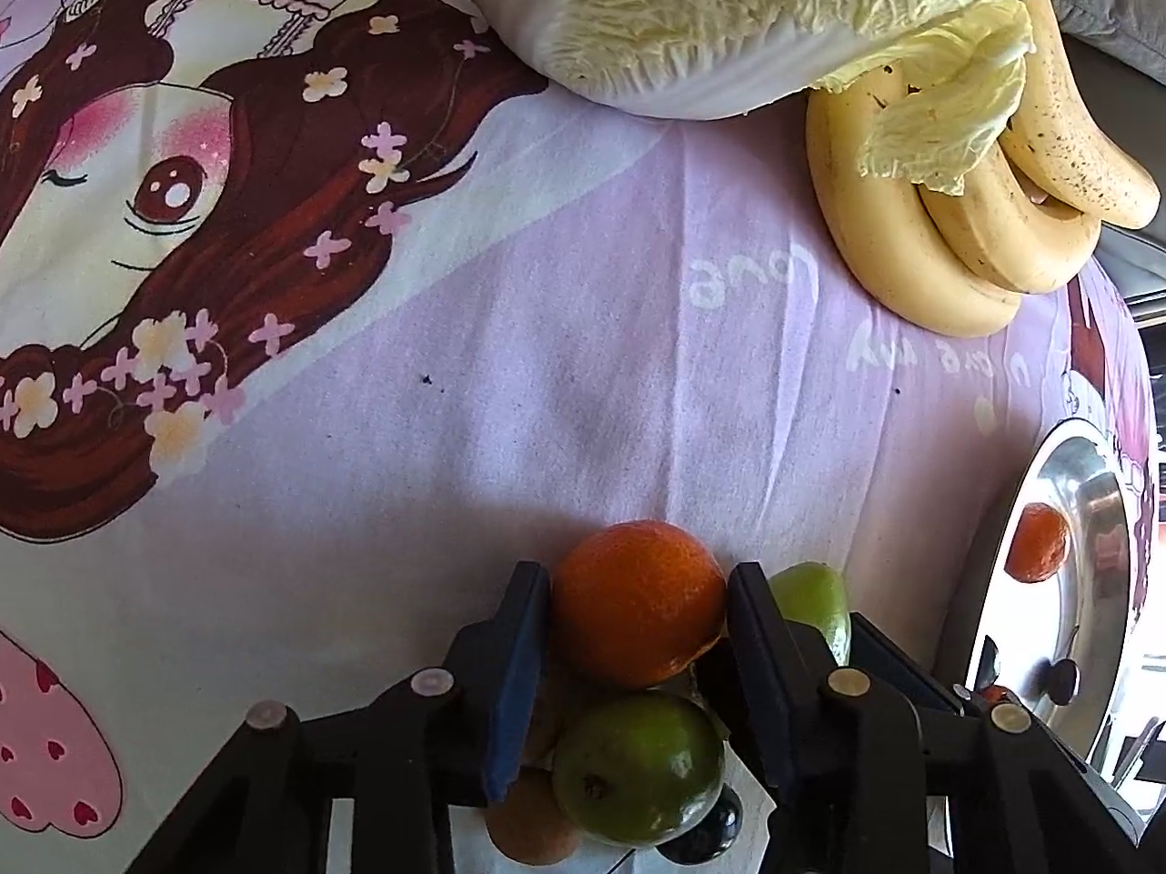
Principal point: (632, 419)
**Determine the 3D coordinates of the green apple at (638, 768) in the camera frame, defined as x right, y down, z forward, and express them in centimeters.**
0.1, 6.4, 9.3

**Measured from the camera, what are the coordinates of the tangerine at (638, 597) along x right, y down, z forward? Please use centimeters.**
0.1, 3.1, 10.5

